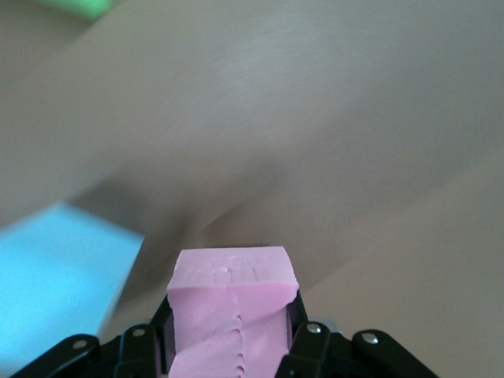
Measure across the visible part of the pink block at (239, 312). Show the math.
Actual size ≈ 5.0 cm
Endpoints: (173, 312), (286, 312)
Apparent size = 286 - 173 = 113 px
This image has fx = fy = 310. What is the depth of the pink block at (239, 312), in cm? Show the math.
Depth = focal length × actual size / apparent size = 310 × 5.0 / 113 = 13.7 cm
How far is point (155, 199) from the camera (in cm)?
20.3
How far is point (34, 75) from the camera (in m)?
0.180
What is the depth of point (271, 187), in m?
0.212
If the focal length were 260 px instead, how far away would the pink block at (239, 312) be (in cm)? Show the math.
Depth = focal length × actual size / apparent size = 260 × 5.0 / 113 = 11.5 cm
